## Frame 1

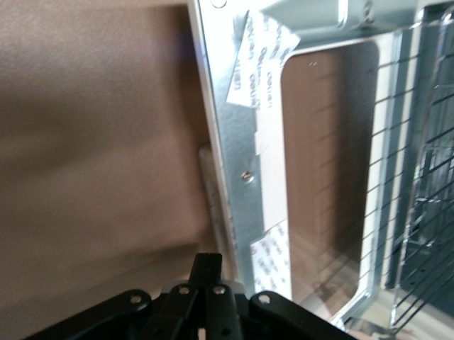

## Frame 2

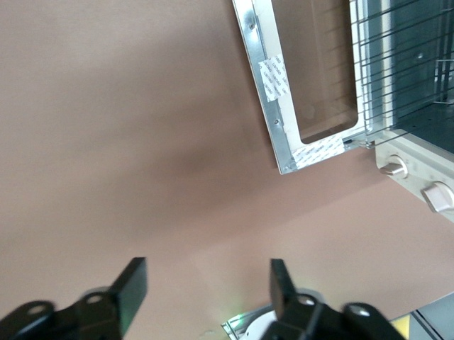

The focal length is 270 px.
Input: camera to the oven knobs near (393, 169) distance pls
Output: Approx. 386 mm
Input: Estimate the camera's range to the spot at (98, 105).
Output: Approx. 342 mm
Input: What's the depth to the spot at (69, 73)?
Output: Approx. 319 mm
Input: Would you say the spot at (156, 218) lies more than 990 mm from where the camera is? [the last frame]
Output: No
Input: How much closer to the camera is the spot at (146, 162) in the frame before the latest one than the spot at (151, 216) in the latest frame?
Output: 295 mm
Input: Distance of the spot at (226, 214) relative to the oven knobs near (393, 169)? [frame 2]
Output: Approx. 263 mm
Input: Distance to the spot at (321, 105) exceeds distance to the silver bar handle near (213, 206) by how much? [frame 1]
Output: Approx. 43 mm
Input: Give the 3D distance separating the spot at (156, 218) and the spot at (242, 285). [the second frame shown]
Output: Approx. 249 mm
